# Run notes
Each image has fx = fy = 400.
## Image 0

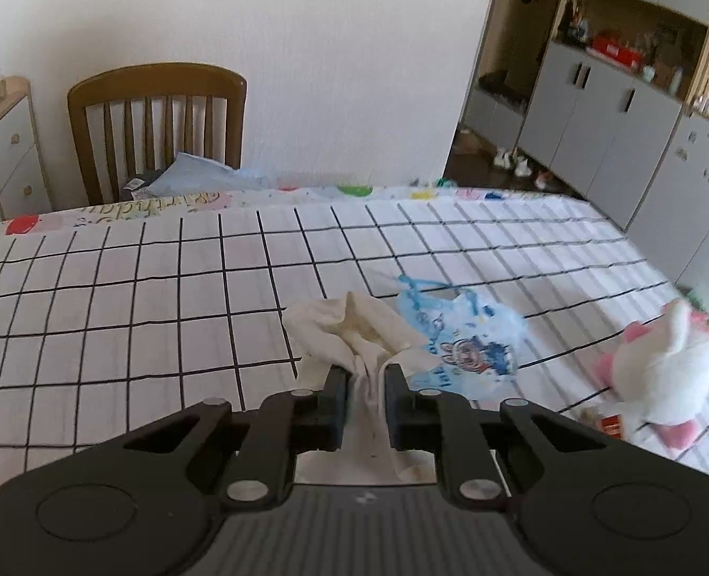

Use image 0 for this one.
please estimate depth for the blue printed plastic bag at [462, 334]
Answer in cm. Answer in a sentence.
Judging by eye, the blue printed plastic bag at [462, 334] is 28.8 cm from the camera.
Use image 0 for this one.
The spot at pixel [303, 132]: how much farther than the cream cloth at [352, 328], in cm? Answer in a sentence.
The additional distance from the camera to the spot at pixel [303, 132], beyond the cream cloth at [352, 328], is 87.9 cm.
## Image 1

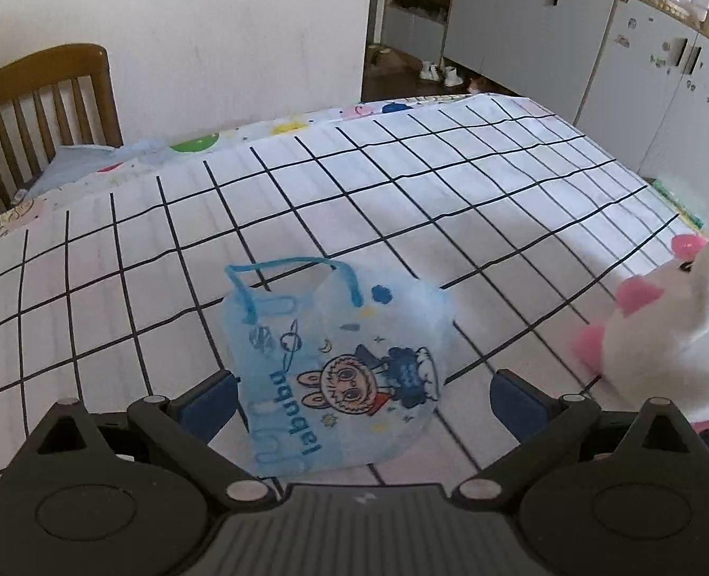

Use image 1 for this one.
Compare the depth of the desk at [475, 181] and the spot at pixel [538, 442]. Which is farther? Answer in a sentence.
Between the spot at pixel [538, 442] and the desk at [475, 181], the one that lies farther from the camera is the desk at [475, 181].
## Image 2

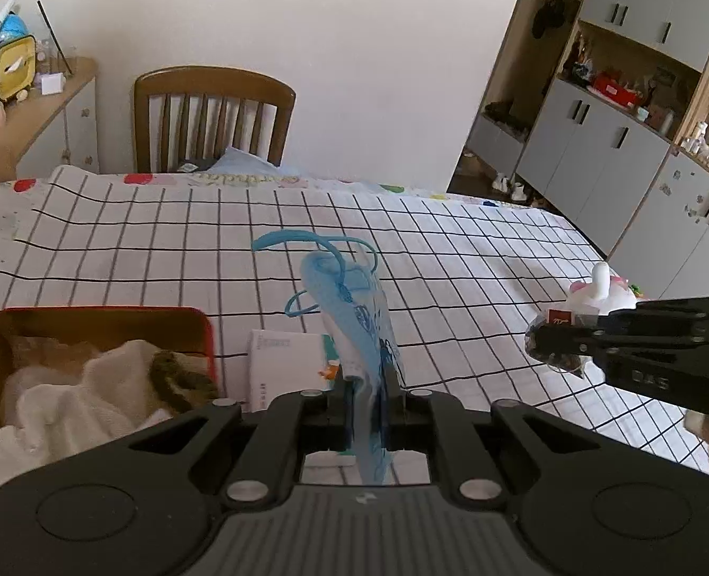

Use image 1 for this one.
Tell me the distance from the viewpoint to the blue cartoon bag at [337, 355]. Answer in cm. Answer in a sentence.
The camera sees the blue cartoon bag at [337, 355] at a depth of 17.4 cm.
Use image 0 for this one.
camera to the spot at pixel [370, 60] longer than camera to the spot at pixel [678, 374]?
yes
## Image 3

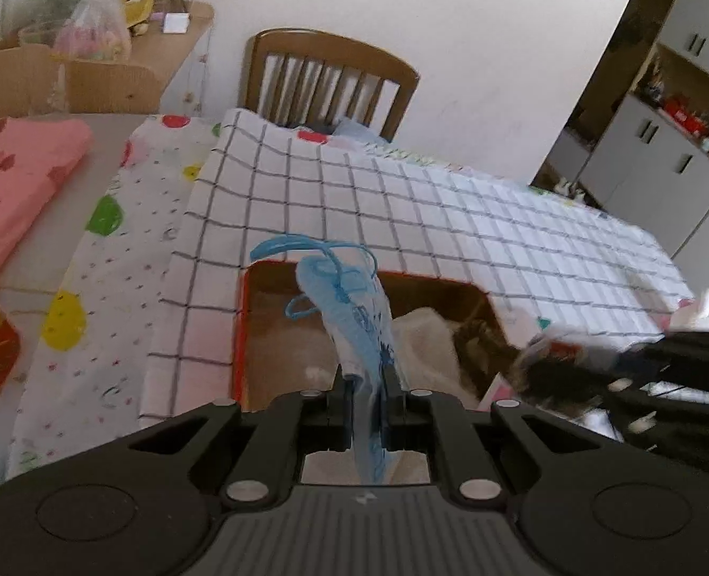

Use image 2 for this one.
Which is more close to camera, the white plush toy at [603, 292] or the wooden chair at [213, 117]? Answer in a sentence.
Of the white plush toy at [603, 292] and the wooden chair at [213, 117], the one in front from the camera's view is the white plush toy.
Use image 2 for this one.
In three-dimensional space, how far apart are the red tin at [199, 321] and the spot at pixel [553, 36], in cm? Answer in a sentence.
The spot at pixel [553, 36] lies at a distance from the red tin at [199, 321] of about 321.4 cm.
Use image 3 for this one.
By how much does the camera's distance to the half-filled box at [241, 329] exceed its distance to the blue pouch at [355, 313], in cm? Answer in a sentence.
From the viewpoint, the half-filled box at [241, 329] is farther than the blue pouch at [355, 313] by approximately 8.7 cm.
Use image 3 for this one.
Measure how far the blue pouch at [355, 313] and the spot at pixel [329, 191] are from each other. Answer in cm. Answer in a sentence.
Going straight from the blue pouch at [355, 313] to the spot at pixel [329, 191] covers 32.2 cm.
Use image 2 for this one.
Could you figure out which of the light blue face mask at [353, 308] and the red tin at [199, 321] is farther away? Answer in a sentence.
As for the light blue face mask at [353, 308] and the red tin at [199, 321], the farther away is the red tin.
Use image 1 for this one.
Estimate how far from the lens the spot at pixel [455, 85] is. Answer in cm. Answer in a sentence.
The distance from the camera to the spot at pixel [455, 85] is 214.4 cm.
